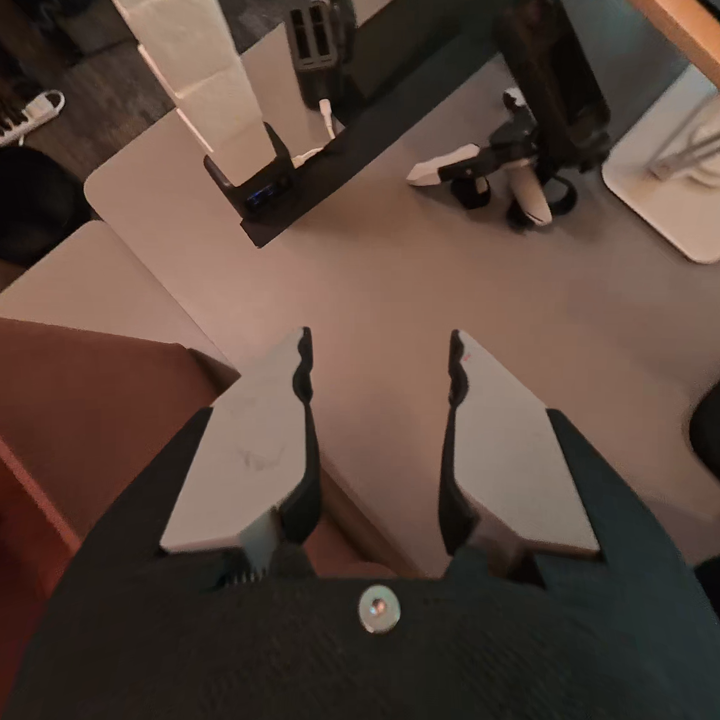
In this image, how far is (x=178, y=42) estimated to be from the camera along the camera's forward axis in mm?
215

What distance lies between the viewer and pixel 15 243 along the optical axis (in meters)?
1.187

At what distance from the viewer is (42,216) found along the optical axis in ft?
3.913

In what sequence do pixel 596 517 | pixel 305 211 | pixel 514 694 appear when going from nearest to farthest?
pixel 514 694 → pixel 596 517 → pixel 305 211

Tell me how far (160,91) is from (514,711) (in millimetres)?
1738

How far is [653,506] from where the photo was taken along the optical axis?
1.141 feet

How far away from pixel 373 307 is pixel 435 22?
0.349m

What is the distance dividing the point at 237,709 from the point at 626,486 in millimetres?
75

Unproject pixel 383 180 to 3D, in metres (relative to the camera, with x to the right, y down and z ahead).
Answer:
(0.029, -0.204, 0.397)

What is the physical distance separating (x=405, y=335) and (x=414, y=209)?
0.469 ft

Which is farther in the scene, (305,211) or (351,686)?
(305,211)

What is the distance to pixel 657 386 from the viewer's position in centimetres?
35.9

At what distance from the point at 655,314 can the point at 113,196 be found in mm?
613

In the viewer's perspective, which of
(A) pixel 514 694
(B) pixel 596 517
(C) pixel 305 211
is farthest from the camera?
(C) pixel 305 211

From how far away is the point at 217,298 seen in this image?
39.3 cm

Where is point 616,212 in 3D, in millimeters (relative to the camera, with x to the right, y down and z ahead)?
(292, -167, 380)

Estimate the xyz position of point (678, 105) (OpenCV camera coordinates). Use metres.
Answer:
(0.368, -0.294, 0.383)

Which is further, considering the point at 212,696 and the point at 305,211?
the point at 305,211

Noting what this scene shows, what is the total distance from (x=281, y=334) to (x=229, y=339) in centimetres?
5.6

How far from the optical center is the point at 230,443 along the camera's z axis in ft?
0.273

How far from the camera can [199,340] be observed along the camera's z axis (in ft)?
1.404

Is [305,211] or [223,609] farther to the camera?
[305,211]

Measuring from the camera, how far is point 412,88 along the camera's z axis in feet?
1.331
